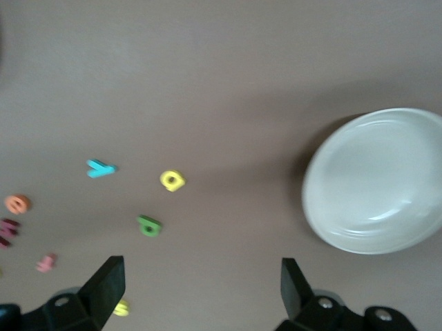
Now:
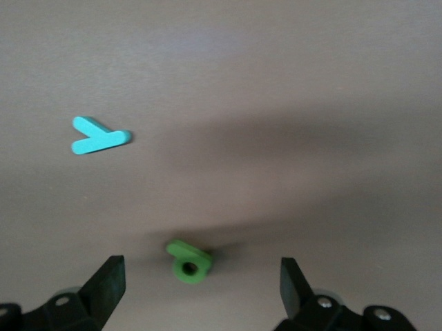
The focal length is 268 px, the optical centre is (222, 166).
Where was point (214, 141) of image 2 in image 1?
[156, 169]
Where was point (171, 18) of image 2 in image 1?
[130, 114]
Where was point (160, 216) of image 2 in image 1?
[133, 204]
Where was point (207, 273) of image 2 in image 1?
[159, 231]
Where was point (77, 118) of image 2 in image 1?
[88, 160]
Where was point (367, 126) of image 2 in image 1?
[229, 160]
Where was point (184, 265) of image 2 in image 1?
[146, 227]
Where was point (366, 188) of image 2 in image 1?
[233, 189]
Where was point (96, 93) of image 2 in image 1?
[97, 148]
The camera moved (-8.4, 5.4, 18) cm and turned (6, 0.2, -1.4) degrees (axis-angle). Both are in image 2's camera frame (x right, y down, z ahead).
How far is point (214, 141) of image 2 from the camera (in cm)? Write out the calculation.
In image 1: (156, 169)
Lens distortion: small
With the camera's turn undone = (156, 169) rotated by (-6, -0.2, 1.4) degrees = (154, 196)
Shift in x = 154 − 214 = -60 px
Pixels from centre = 154 − 222 = -68 px
Depth = (focal length × move right − pixels from centre × move ahead) ÷ shift = (268 × (-8.4) − (-68) × 18) ÷ (-60) = (-2251.2 − (-1224)) ÷ (-60) = -1027.2 ÷ (-60) = 17.1 cm
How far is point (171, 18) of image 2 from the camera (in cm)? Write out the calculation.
In image 1: (130, 114)
Lens distortion: small
With the camera's turn undone = (130, 114) rotated by (-6, -0.2, 1.4) degrees = (131, 140)
Shift in y = 140 − 18 = 122 px
Pixels from centre = 140 − 166 = -26 px
Depth = (focal length × move down − pixels from centre × move ahead) ÷ shift = (268 × 5.4 − (-26) × 18) ÷ 122 = (1447.2 − (-468)) ÷ 122 = 1915.2 ÷ 122 = 15.7 cm
